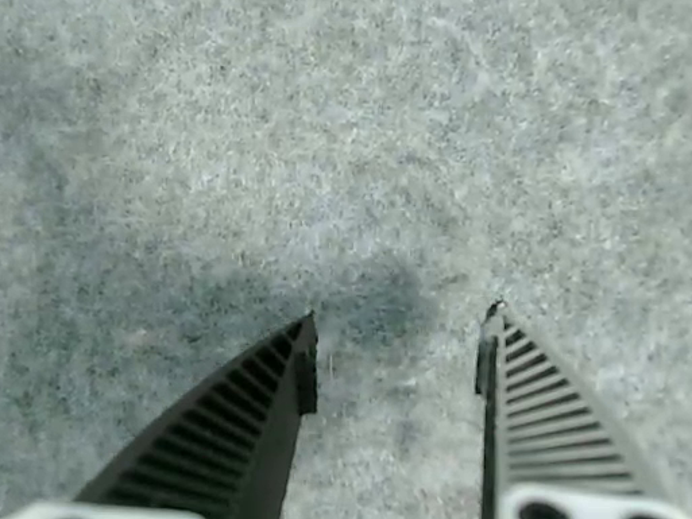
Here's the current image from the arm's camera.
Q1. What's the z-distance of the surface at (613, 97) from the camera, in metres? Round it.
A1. Close to 0.14 m.

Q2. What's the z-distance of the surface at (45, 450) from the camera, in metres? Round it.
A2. Close to 0.17 m.

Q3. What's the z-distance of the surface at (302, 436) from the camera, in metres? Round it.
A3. Close to 0.15 m.

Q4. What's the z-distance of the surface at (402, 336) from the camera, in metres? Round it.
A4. Close to 0.15 m.

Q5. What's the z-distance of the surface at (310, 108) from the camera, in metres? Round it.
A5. Close to 0.16 m.

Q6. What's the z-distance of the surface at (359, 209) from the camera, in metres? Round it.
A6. Close to 0.15 m.

